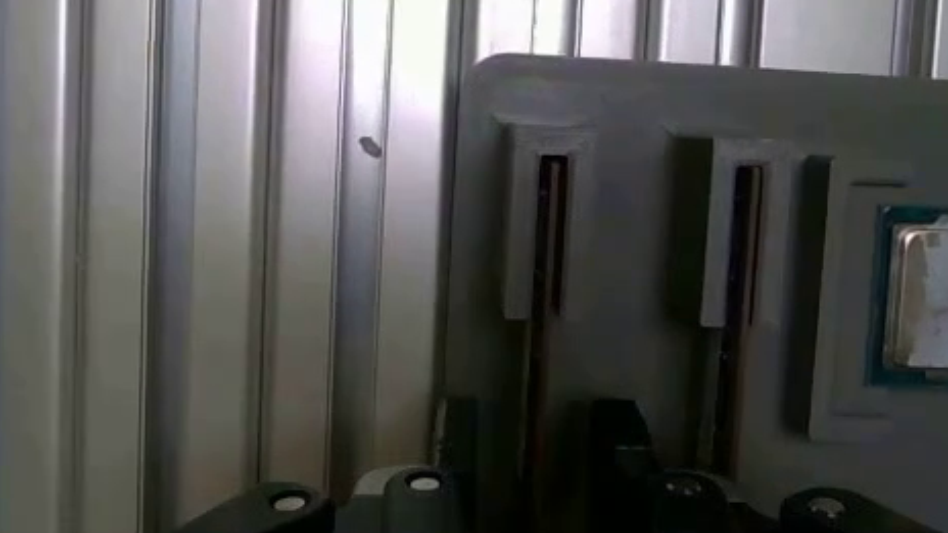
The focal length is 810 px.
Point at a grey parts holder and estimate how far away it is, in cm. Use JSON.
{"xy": [669, 217], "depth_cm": 16.7}
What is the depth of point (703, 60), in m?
0.17
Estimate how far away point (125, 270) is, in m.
0.17
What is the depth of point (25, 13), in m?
0.17
